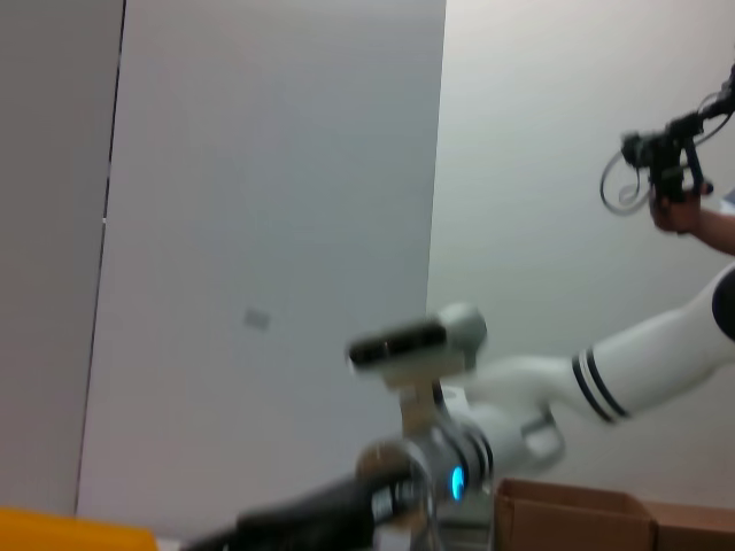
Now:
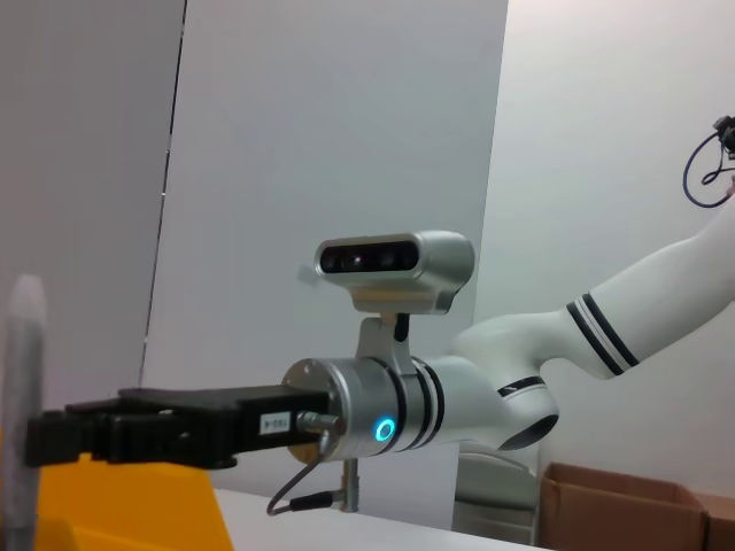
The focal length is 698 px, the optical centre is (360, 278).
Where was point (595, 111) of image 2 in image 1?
[530, 134]
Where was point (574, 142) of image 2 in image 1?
[512, 164]
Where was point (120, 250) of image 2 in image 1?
[59, 302]
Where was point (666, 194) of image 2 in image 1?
[601, 212]
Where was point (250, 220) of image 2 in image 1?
[196, 264]
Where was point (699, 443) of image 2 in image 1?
[645, 452]
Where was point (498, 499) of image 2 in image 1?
[454, 520]
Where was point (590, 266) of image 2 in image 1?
[533, 284]
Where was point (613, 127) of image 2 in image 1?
[549, 149]
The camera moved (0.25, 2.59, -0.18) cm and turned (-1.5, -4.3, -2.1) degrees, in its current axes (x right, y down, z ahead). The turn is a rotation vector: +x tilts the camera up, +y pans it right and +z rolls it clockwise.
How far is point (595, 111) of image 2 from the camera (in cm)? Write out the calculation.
In image 1: (530, 134)
Lens distortion: small
Without the rotation = (530, 134) rotated by (1.5, 4.3, 2.1) degrees = (593, 119)
Parallax in y = 119 - 111 = 8 px, too small to triangulate
Estimated depth ~ 233.8 cm
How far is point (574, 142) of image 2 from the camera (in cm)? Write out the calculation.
In image 1: (512, 164)
Lens distortion: small
Without the rotation = (512, 164) rotated by (1.5, 4.3, 2.1) degrees = (573, 149)
Parallax in y = 149 - 142 = 7 px, too small to triangulate
Estimated depth ~ 234.6 cm
